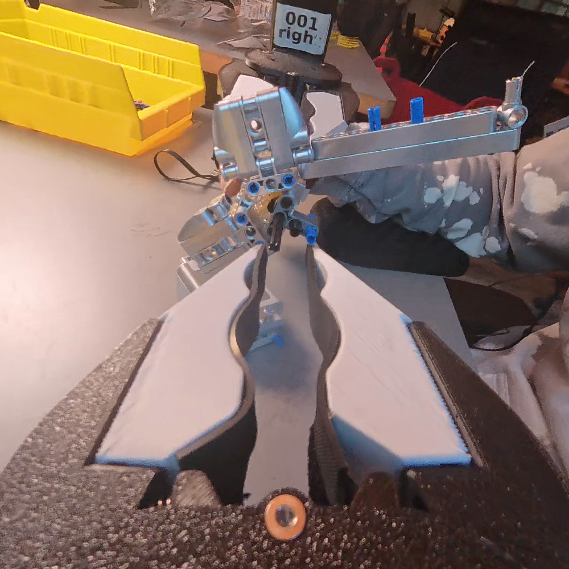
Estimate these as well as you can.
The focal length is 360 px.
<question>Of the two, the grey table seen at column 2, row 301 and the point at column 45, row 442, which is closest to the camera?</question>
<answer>the point at column 45, row 442</answer>
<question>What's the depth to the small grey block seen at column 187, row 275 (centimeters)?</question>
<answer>25.2 cm</answer>
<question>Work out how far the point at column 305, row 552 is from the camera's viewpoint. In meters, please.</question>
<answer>0.049 m</answer>
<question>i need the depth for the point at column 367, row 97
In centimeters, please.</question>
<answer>62.5 cm</answer>
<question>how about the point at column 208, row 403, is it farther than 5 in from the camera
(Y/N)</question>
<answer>N</answer>
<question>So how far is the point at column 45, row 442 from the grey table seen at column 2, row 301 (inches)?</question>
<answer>9.4 in</answer>
